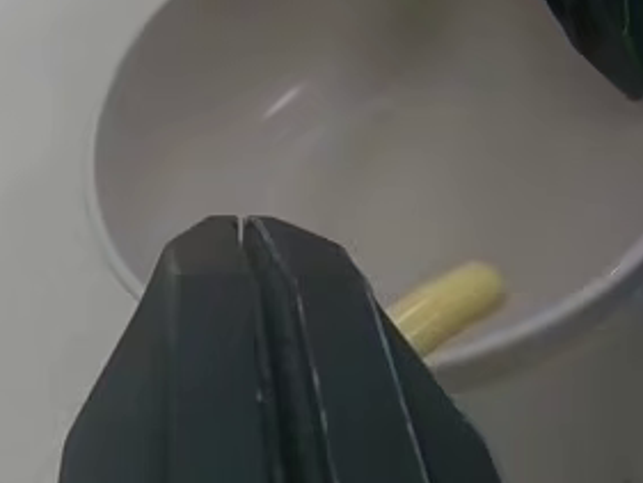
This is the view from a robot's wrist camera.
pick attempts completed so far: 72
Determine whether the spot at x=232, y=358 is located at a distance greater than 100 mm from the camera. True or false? false
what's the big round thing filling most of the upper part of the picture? a white bowl
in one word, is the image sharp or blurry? blurry
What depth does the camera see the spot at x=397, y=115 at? 240 mm
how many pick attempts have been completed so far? 72 pick attempts
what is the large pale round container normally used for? it's normally used for holding or serving food.
